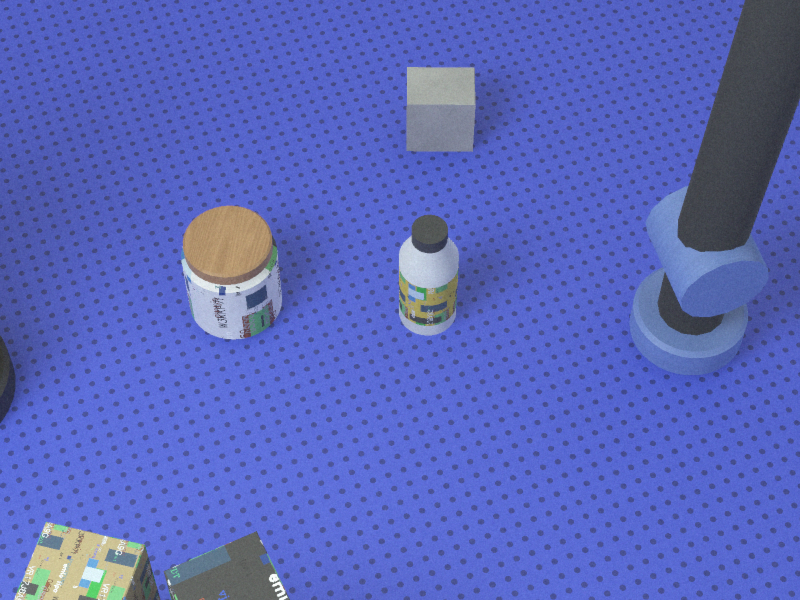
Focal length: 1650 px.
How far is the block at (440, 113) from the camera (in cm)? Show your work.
Real size: about 7.8 cm
Edges: (440, 150), (441, 67)
Apparent size = sqrt((441 - 440)^2 + (150 - 67)^2) = 83 px
Distance from the camera = focal length * real size / apparent size = 1650 * 7.8 / 83 = 155.1 cm
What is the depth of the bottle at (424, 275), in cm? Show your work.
Real size: about 4.8 cm
Edges: (399, 275), (457, 275)
Apparent size = 457 - 399 = 58 px
Distance from the camera = focal length * real size / apparent size = 1650 * 4.8 / 58 = 136.6 cm
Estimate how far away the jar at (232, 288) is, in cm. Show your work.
Real size: about 11.6 cm
Edges: (224, 206), (237, 338)
Apparent size = sqrt((237 - 224)^2 + (338 - 206)^2) = 133 px
Distance from the camera = focal length * real size / apparent size = 1650 * 11.6 / 133 = 143.9 cm
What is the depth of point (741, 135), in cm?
118.1
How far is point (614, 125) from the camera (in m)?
1.564
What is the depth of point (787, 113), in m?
1.166
